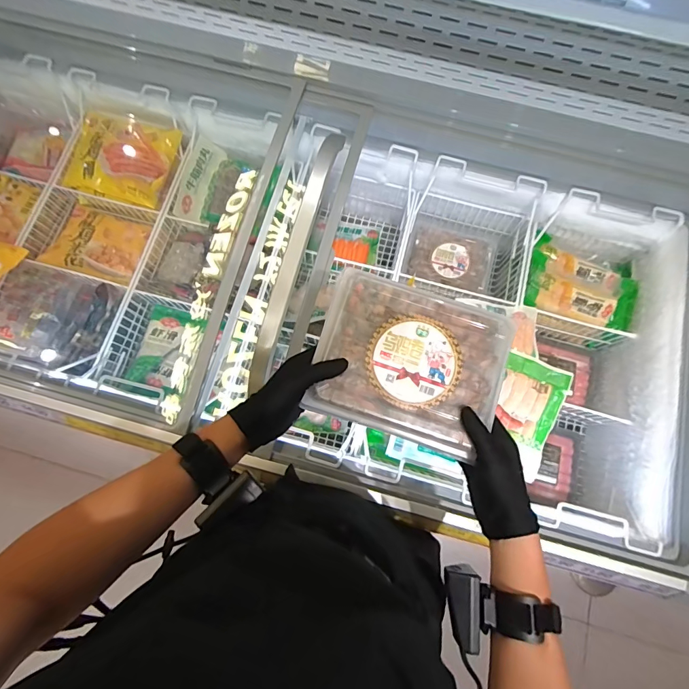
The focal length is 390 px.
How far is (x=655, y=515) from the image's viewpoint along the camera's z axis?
706mm

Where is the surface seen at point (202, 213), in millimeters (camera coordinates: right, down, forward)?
(-339, -312, 937)

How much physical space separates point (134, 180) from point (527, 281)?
0.907m

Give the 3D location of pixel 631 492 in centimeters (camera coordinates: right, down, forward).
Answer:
(55.8, 28.8, 76.4)

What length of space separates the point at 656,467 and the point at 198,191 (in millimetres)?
1120

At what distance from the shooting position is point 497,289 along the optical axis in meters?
1.040

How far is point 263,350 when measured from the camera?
0.636 meters

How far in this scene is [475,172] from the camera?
837mm

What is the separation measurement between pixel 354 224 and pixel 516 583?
3.002ft

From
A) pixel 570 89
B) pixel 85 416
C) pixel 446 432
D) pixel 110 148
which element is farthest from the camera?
pixel 110 148

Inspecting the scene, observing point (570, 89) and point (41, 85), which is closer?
point (570, 89)

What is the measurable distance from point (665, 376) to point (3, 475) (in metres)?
2.230

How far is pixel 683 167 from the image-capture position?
79.0cm

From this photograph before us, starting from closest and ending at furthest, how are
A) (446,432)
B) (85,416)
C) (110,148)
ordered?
(446,432), (85,416), (110,148)

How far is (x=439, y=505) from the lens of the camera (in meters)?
0.652

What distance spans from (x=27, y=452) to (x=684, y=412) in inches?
84.90

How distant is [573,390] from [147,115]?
47.20 inches

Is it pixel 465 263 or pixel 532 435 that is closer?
pixel 532 435

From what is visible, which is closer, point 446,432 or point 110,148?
point 446,432

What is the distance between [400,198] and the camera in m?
0.972

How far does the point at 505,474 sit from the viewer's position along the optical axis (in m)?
0.404

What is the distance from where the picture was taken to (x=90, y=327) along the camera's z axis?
0.867m

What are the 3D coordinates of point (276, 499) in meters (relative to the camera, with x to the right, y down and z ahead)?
(-0.082, 0.185, 0.472)
